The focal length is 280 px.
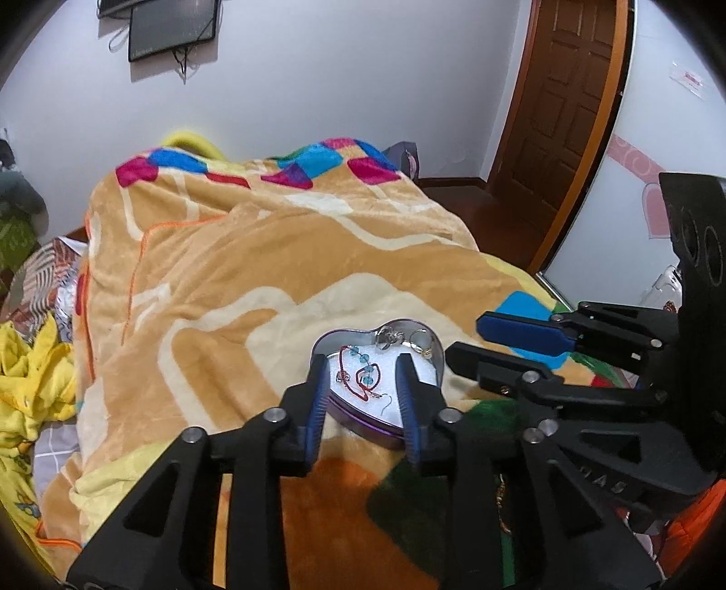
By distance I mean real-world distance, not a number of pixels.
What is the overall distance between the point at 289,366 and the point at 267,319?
0.175ft

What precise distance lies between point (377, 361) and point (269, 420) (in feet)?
0.47

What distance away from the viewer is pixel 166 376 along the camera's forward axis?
178 mm

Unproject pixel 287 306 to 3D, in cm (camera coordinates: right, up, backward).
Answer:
(-7.1, -1.2, -25.3)

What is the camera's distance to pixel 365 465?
0.538ft

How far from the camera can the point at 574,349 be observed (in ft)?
0.38

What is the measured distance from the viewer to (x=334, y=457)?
16.4cm

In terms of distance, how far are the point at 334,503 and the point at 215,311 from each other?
193mm

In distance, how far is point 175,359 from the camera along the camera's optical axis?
0.19 m

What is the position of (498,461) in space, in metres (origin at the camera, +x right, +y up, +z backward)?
(0.039, -0.048, -0.062)

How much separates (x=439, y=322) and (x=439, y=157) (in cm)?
179.5

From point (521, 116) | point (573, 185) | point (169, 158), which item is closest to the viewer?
point (169, 158)

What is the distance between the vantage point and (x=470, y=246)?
1.796 ft

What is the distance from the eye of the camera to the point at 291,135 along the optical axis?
1205 millimetres

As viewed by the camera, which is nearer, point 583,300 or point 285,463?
point 285,463

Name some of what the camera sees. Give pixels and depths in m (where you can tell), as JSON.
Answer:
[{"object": "silver ring", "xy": [389, 336]}, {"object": "earring hook", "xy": [386, 401], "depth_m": 0.180}, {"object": "brown door", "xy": [563, 105], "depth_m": 1.101}, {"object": "orange patterned blanket", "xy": [254, 272], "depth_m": 0.262}, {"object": "purple heart-shaped tin", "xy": [363, 424], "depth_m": 0.166}]

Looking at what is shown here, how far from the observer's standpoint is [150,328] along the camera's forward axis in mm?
219
